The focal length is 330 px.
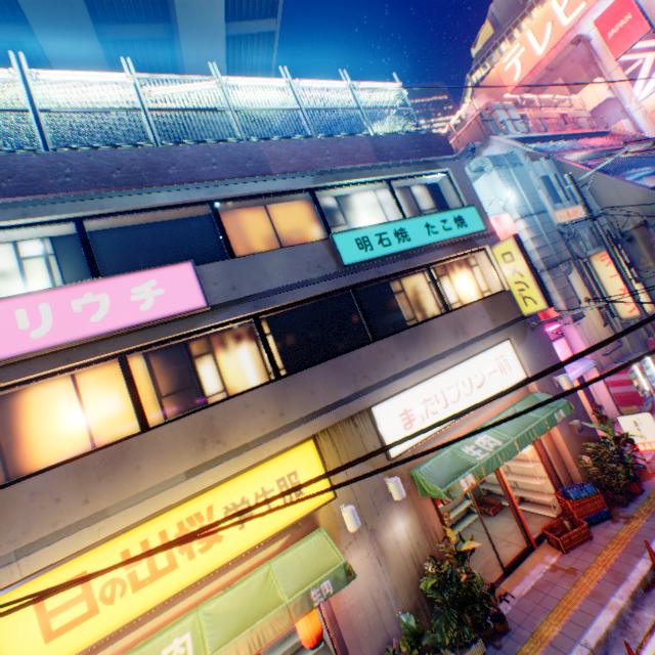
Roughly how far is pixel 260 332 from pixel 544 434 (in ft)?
29.9

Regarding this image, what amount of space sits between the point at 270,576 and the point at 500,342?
867 cm

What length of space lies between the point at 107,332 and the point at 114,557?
387 cm

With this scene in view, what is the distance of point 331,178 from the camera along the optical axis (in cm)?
932

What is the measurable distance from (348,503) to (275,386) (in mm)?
3088

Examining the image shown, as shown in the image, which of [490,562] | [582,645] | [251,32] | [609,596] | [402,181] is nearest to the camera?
[582,645]

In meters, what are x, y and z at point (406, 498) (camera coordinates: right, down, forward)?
(1.90, 4.10, 7.84)

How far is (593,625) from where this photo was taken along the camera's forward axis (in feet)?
21.0

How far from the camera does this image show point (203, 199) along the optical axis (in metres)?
7.76

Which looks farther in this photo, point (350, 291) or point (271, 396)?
point (350, 291)

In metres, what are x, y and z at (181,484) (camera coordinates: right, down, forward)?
(-2.69, 2.90, 6.04)

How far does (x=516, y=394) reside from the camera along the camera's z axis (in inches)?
394

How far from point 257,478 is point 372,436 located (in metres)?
2.85

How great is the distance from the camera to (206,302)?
22.8 feet

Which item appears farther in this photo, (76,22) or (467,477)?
(76,22)

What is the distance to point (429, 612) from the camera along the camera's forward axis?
7.31 meters

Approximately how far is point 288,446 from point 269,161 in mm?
7207

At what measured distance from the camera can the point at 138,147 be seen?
25.0 feet

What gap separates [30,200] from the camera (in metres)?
6.47

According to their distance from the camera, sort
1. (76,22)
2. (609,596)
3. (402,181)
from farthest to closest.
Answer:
1. (76,22)
2. (402,181)
3. (609,596)

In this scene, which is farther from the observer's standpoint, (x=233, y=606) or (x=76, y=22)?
(x=76, y=22)

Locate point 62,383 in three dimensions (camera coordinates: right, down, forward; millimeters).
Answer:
(-5102, 1076, 6316)

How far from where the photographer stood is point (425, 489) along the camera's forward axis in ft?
24.9
